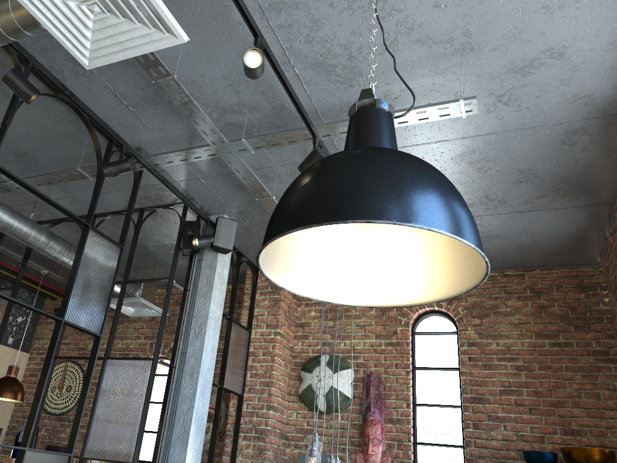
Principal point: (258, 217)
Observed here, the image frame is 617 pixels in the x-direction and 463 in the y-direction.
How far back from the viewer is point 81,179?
12.4 ft

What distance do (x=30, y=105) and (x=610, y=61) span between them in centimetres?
316

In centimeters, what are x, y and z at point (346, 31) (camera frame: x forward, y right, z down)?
(249, 41, -87)

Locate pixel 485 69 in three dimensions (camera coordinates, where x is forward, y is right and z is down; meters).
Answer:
(2.60, 1.11, -0.73)

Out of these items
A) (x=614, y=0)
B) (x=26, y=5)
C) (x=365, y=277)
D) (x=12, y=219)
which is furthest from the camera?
(x=12, y=219)

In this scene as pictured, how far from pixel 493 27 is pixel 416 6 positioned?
1.21ft

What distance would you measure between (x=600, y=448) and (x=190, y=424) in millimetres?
2747

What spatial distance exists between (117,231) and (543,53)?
3.67 metres

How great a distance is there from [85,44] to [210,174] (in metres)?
1.76

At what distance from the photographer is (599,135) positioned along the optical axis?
9.68ft

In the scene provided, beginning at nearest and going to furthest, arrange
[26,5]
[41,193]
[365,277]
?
1. [365,277]
2. [26,5]
3. [41,193]

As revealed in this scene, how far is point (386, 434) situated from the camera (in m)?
4.48

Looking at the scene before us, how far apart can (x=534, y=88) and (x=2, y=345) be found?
20.0 feet

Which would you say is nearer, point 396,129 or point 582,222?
point 396,129

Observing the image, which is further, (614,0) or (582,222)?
(582,222)

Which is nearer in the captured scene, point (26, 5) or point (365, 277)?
point (365, 277)

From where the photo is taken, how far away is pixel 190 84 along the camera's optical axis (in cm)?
295

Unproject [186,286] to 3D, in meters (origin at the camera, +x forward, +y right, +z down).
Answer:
(4.17, -0.56, 0.54)

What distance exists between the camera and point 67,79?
3.03m

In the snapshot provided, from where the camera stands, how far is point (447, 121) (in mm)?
2986

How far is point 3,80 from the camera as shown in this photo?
8.40 ft

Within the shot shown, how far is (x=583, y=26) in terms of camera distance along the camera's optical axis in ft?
7.60

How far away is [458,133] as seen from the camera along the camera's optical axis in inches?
121
